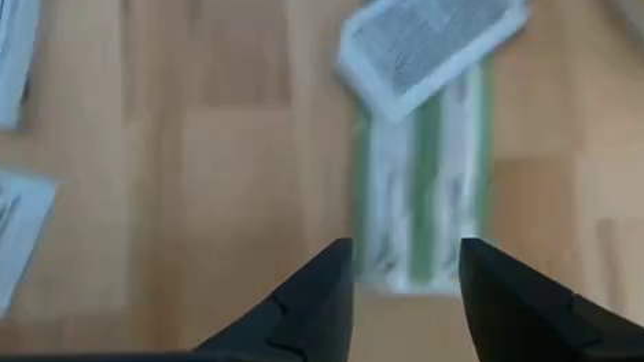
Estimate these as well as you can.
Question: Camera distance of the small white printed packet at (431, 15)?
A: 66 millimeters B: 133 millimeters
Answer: B

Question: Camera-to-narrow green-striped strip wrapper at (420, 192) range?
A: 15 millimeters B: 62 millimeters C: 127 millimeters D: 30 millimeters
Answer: C

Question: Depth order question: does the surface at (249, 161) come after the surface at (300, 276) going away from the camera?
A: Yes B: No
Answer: A

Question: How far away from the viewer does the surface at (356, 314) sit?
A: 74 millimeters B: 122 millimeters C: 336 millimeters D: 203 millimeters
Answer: B

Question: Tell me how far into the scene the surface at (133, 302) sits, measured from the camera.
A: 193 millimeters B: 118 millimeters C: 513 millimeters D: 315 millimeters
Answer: B

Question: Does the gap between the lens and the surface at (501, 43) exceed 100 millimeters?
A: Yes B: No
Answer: A

